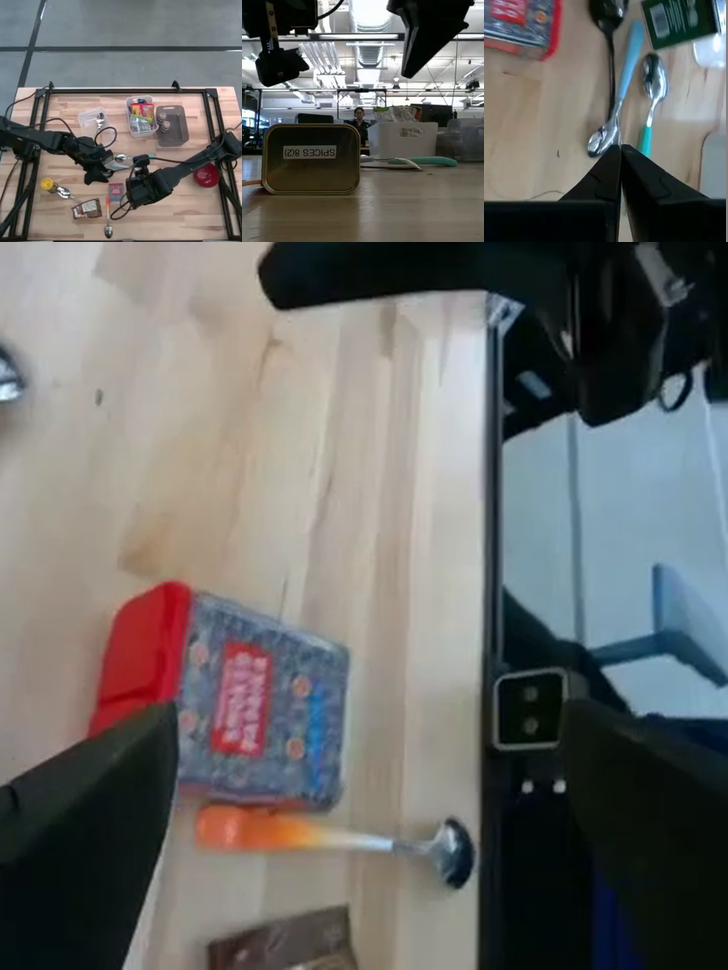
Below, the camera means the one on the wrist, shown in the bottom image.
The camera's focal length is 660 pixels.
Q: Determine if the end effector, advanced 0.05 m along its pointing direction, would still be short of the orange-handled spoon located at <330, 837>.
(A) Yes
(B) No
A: A
